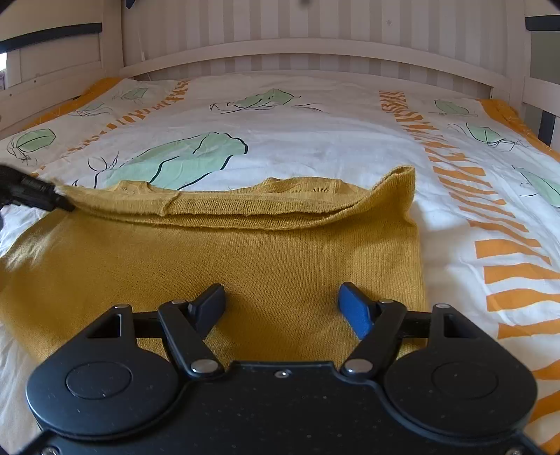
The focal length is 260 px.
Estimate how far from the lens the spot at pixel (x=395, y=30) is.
It's about 0.71 meters away.
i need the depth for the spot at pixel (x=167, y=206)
Estimated at 0.20 meters.
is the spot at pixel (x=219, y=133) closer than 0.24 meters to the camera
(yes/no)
no
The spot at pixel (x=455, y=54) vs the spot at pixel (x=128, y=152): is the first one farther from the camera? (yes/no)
yes
